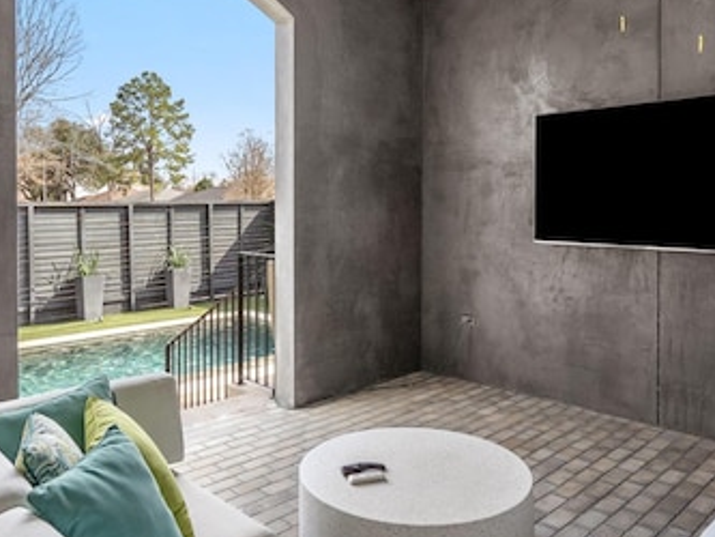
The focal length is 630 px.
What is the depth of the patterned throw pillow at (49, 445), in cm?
169.2
